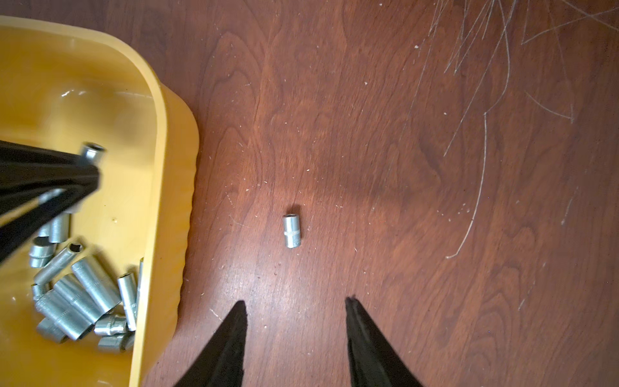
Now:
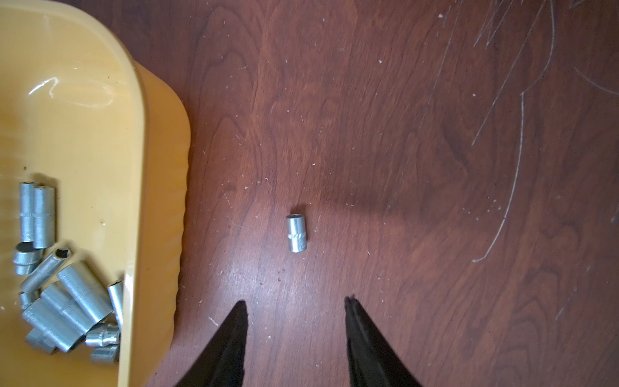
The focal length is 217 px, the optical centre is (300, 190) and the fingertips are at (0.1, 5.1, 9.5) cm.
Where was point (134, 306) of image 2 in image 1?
[149, 296]
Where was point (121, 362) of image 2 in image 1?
[135, 351]
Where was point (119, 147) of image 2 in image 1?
[134, 151]
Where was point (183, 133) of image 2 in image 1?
[193, 141]
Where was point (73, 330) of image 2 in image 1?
[82, 319]
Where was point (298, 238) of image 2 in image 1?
[293, 235]
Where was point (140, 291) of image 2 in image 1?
[154, 281]
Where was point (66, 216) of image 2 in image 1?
[80, 214]
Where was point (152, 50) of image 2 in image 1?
[166, 67]
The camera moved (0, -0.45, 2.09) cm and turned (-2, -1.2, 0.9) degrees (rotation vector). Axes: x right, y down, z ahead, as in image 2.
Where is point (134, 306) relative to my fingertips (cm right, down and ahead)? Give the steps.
In image 1: (149, 296)
Lens distortion: small
Corrected for the turn = (149, 296) rotated by (2, 1.2, -0.9) degrees = (160, 288)
Disparity in x = 160 - 134 = 26 px
Pixels from centre = 160 - 300 = -140 px
Depth = (focal length × move right - pixels from centre × move ahead) / disparity = (217 × 0 - (-140) × 2.09) / 26 = (0 - (-292.6)) / 26 = 292.6 / 26 = 11.3 cm
Right of the camera ≈ -8.6 cm
Down from the camera ≈ 5.6 cm
Offset = (right, down, depth) - fingertips = (-8.6, 5.6, 11.3) - (0.1, 5.1, 9.5) = (-8.7, 0.5, 1.8) cm
Between the fingers? no
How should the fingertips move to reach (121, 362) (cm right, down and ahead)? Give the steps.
In image 1: (135, 351)
Lens distortion: small
Corrected for the turn = (135, 351) rotated by (2, 1.2, -0.9) degrees = (148, 340)
Disparity in x = 148 - 121 = 27 px
Pixels from centre = 148 - 300 = -152 px
Depth = (focal length × move right - pixels from centre × move ahead) / disparity = (217 × 0 - (-152) × 2.09) / 27 = (0 - (-317.68)) / 27 = 317.68 / 27 = 11.8 cm
Right of the camera ≈ -9.7 cm
Down from the camera ≈ 8.8 cm
Offset = (right, down, depth) - fingertips = (-9.7, 8.8, 11.8) - (0.1, 5.1, 9.5) = (-9.8, 3.7, 2.3) cm
Between the fingers? no
